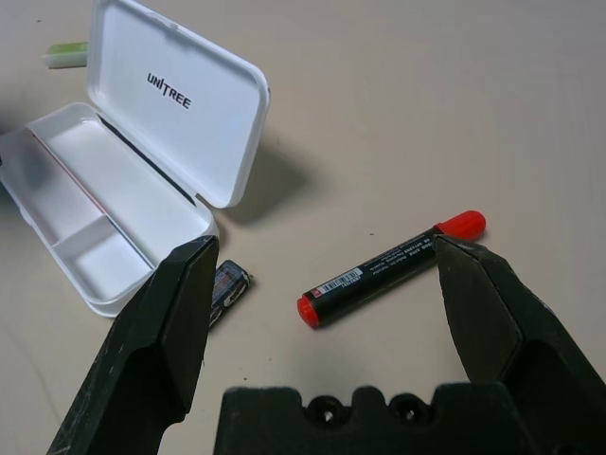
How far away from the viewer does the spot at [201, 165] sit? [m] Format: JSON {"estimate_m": 0.245}
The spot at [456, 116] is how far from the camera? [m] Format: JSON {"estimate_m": 0.293}
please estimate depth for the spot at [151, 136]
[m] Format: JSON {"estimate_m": 0.278}
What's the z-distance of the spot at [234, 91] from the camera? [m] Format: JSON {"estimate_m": 0.215}
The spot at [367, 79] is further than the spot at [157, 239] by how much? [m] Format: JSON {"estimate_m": 0.094}
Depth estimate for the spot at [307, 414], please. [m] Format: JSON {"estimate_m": 0.060}
